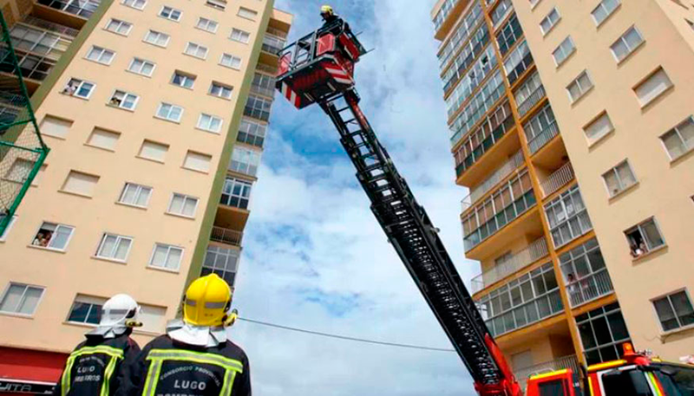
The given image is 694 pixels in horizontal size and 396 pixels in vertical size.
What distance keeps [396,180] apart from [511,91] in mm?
15915

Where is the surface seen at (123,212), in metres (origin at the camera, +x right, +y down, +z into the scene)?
(-10.42, 0.69, 19.77)

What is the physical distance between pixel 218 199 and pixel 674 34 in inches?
835

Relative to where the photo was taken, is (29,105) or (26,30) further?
(26,30)

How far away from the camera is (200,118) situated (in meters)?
24.5

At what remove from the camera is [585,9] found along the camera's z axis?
21.1m

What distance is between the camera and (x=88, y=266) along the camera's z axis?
17.9 m

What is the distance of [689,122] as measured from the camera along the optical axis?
49.0 ft

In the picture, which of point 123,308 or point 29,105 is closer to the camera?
point 123,308

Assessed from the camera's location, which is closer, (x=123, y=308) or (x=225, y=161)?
(x=123, y=308)

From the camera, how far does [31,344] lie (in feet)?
51.0

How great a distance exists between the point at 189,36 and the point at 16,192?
18.9 m

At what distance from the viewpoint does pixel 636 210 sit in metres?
15.8

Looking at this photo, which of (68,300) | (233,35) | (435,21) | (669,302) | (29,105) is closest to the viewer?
(29,105)

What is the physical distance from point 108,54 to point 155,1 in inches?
247

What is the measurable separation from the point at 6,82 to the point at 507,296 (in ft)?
87.4

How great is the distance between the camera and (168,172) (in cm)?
2180

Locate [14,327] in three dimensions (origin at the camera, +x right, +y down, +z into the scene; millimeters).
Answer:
(-12276, 4802, 15641)

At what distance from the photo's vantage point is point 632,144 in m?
16.6

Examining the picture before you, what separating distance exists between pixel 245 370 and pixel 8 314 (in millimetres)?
17538

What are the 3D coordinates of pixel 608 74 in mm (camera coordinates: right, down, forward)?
(11522, -5426, 18672)

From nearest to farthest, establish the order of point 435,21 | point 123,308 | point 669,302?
point 123,308 < point 669,302 < point 435,21

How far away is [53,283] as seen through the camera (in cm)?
1703
